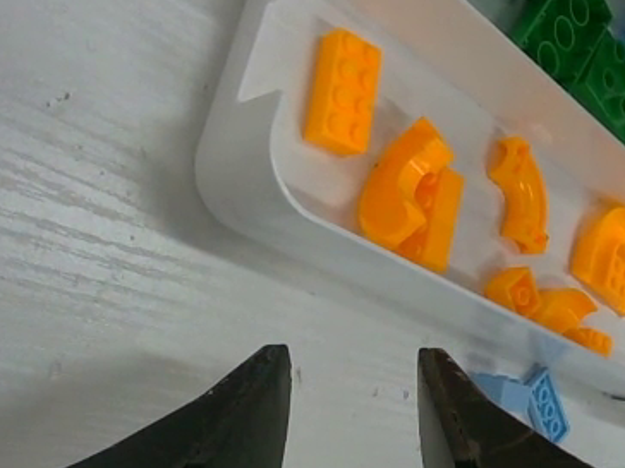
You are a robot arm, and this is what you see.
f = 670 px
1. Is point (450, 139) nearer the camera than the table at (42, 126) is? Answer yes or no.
No
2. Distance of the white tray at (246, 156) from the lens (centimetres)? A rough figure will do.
15 cm
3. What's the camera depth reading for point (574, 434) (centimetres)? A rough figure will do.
27 cm
